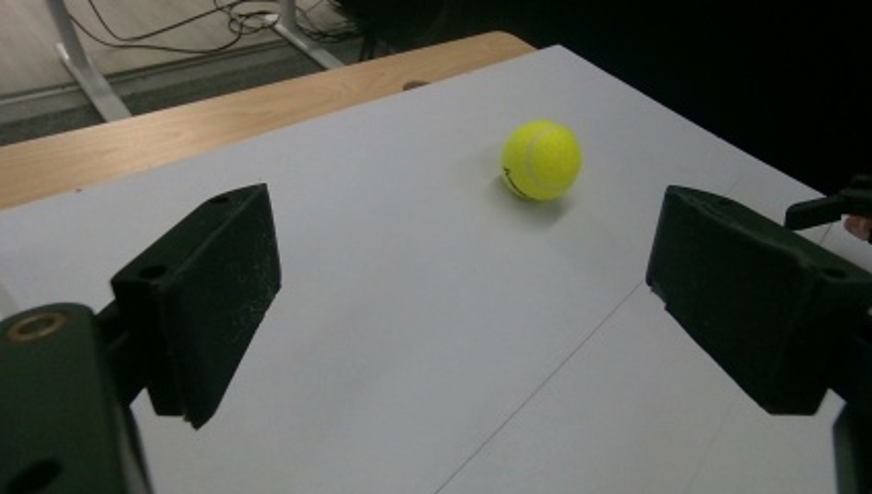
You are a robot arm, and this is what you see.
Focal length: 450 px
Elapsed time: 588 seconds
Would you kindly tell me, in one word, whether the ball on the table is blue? Yellow.
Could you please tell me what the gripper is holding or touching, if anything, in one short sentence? The gripper is open and isn't holding or touching anything.
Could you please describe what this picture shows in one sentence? A yellow-green tennis ball rests on a white tabletop between the two dark jaws of an open gripper, with a wooden surface and some cables on the floor in the background.
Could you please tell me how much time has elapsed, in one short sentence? The elapsed time is 588 seconds.
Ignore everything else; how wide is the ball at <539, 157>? roughly 6.3 cm
